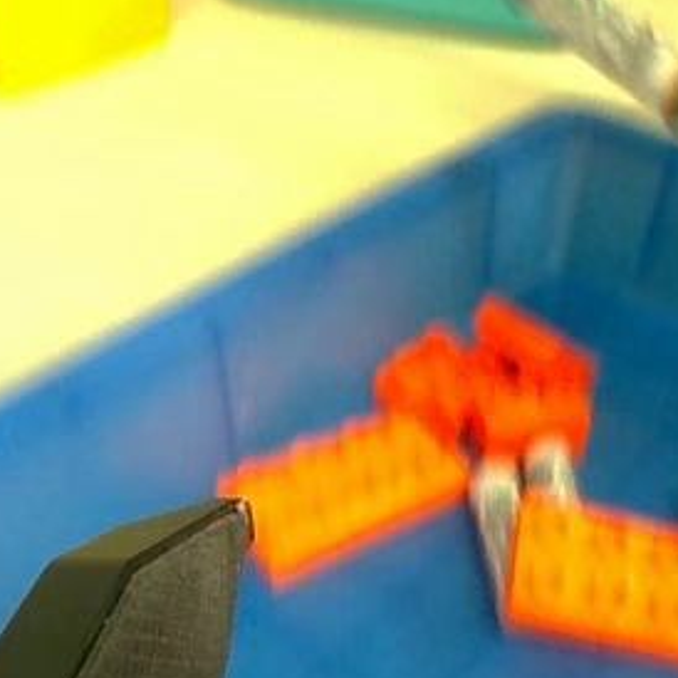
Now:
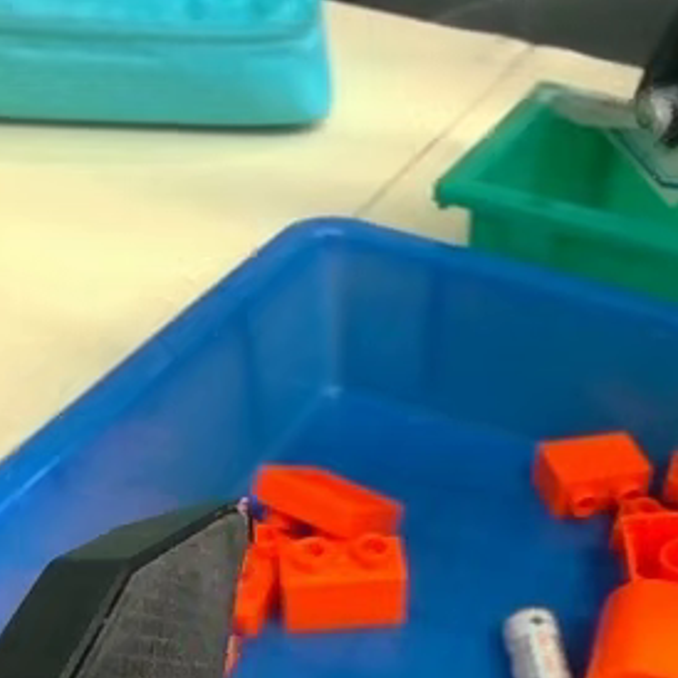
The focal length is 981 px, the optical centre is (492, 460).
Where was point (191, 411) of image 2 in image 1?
[434, 246]
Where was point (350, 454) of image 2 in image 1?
[561, 320]
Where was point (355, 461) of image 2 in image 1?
[564, 326]
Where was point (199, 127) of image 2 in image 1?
[476, 32]
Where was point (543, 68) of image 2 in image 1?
out of view
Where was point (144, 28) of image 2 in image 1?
out of view
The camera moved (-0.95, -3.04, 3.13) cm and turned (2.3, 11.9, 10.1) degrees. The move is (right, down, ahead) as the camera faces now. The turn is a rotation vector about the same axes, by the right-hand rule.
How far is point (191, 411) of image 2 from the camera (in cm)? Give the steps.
Same point in image 1: (434, 246)
Lens distortion: small
With the camera's turn undone = (434, 246) rotated by (-2.3, -11.9, -10.1) degrees = (191, 312)
Parallax in y = 312 - 411 = -99 px
Pixels from centre = 312 - 460 = -148 px
Depth = (focal length × move down - pixels from centre × move ahead) / parallax = (981 × (-3.04) - (-148) × 3.13) / (-99) = (-2982.24 - (-463.24)) / (-99) = -2519 / (-99) = 25.4 cm
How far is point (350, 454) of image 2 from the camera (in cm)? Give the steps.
Same point in image 1: (561, 320)
Lens distortion: small
With the camera's turn undone = (561, 320) rotated by (-2.3, -11.9, -10.1) degrees = (335, 367)
Parallax in y = 367 - 454 = -87 px
Pixels from centre = 367 - 460 = -93 px
Depth = (focal length × move down - pixels from centre × move ahead) / parallax = (981 × (-3.04) - (-93) × 3.13) / (-87) = (-2982.24 - (-291.09)) / (-87) = -2691.15 / (-87) = 30.9 cm
